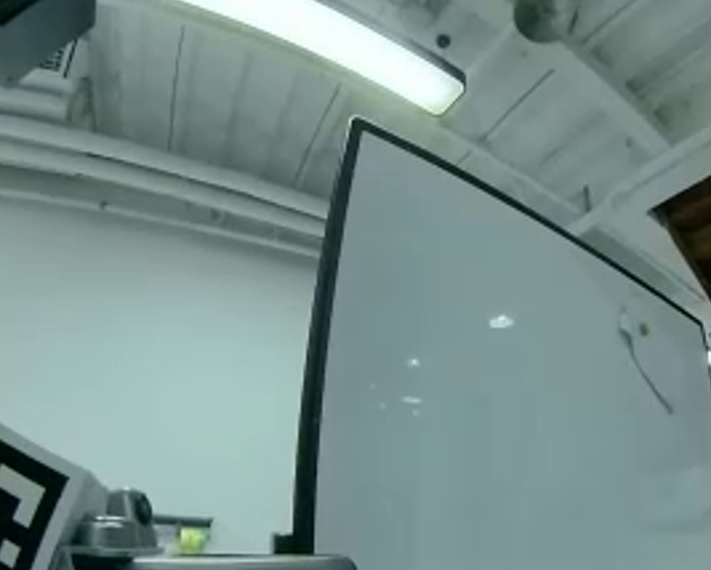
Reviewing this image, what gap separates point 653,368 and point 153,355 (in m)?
2.147

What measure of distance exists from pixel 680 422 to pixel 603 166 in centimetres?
164.6

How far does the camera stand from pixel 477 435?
1.624 ft

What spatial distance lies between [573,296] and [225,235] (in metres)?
1.988

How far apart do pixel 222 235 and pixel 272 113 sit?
27.01 inches

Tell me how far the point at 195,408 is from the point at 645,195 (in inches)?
97.22

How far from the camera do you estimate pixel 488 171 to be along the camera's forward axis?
2172 mm

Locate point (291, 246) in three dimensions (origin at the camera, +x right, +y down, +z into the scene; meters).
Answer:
(-0.362, -0.220, 2.424)

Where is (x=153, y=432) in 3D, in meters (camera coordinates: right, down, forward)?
(-0.990, 0.639, 1.854)

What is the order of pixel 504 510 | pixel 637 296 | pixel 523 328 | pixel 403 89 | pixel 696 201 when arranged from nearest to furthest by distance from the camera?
1. pixel 504 510
2. pixel 523 328
3. pixel 637 296
4. pixel 403 89
5. pixel 696 201

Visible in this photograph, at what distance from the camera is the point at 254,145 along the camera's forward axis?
2263 millimetres

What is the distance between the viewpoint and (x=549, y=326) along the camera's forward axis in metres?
0.654

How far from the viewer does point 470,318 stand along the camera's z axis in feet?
1.902

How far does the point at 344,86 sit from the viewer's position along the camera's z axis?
1874 millimetres

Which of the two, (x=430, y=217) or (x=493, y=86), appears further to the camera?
(x=493, y=86)

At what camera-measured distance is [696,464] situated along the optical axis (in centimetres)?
70.0

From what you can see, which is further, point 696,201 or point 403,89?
point 696,201

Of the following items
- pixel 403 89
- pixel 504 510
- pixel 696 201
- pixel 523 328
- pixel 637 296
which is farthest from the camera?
pixel 696 201

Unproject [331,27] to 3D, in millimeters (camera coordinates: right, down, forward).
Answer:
(-115, -823, 1294)

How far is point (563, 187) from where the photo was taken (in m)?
2.133

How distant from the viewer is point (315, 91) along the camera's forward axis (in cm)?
192.9

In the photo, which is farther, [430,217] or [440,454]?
[430,217]

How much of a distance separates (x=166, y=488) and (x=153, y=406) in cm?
39.3
